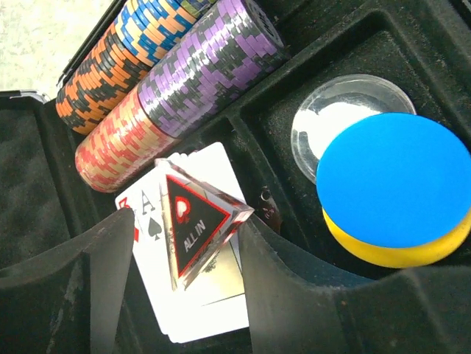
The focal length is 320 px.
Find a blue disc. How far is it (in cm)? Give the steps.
Location: (394, 177)
Opposite edges: (396, 113), (396, 247)
Span in the image = 247 − 113 = 134 px
Physical span ≈ 4.8 cm
Depth = focal length × physical span ÷ span in the image = 320 × 4.8 ÷ 134 = 11.5 cm
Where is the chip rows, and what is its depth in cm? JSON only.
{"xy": [173, 81], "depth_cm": 14.8}
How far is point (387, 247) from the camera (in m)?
0.121
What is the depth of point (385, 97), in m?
0.124
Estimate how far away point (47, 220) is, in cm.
21.5
